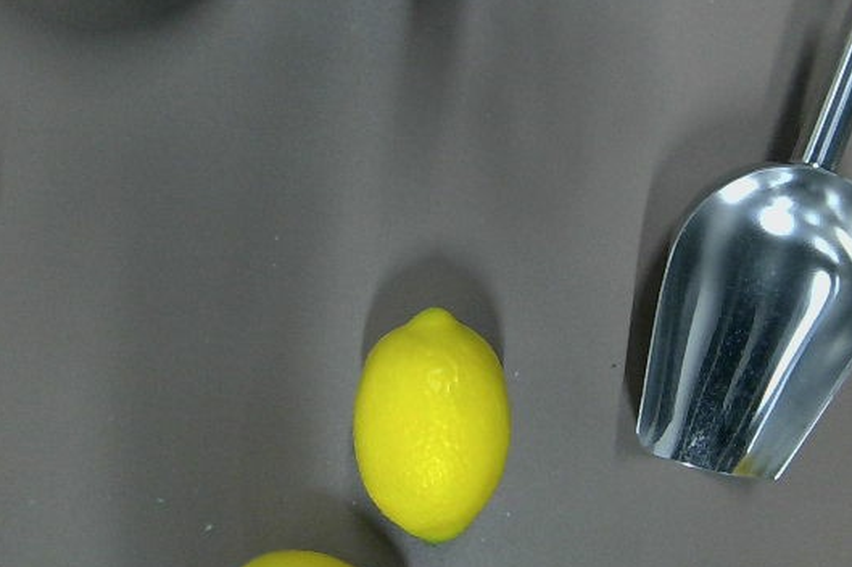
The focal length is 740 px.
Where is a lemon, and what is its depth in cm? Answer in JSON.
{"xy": [432, 405], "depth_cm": 28.1}
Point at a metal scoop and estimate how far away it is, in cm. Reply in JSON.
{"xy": [780, 277], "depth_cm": 32.4}
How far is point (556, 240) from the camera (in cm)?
34.7
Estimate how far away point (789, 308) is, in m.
0.325
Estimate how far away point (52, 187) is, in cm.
33.0
